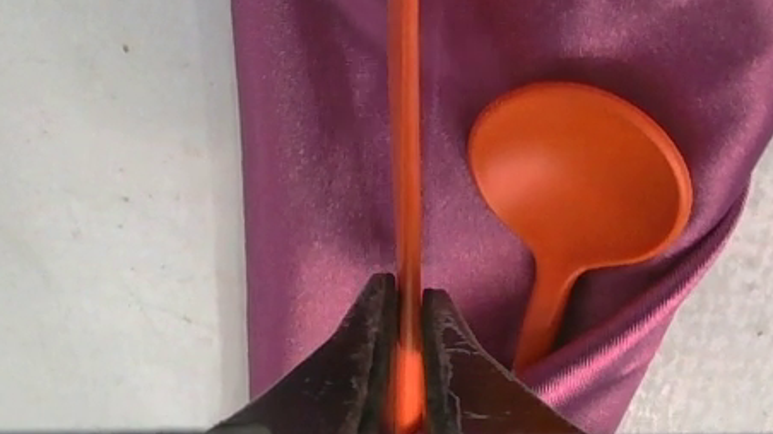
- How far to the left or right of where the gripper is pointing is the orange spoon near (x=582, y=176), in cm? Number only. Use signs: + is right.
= 3.1
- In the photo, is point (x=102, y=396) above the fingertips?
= no
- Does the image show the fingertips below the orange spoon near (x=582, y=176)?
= yes
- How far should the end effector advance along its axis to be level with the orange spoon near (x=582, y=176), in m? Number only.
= 0.008
